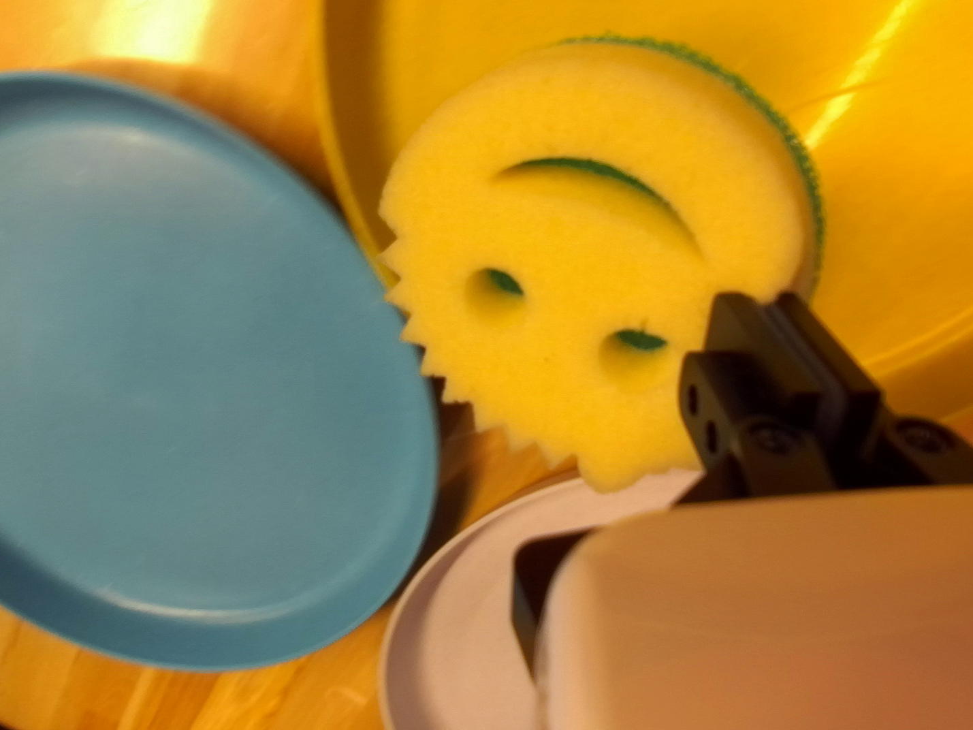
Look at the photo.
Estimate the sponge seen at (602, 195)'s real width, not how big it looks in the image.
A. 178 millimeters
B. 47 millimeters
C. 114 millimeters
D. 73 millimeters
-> D
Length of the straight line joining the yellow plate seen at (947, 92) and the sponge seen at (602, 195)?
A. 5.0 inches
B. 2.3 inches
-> A
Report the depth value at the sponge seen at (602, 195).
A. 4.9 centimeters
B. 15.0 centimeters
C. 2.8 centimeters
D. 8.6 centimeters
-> B
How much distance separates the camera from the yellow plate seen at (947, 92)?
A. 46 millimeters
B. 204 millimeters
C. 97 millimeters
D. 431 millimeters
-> B
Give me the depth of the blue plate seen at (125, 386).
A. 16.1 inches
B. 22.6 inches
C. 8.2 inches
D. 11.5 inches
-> D
